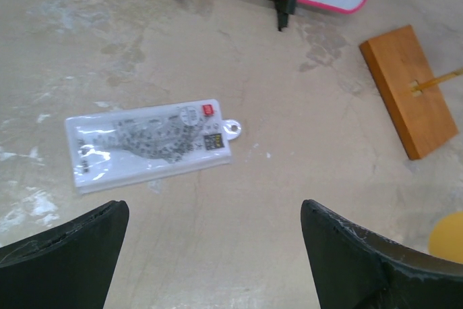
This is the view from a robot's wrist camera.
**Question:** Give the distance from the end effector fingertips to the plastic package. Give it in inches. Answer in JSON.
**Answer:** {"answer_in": 7.9}

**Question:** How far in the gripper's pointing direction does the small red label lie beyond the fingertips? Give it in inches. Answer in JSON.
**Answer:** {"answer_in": 7.9}

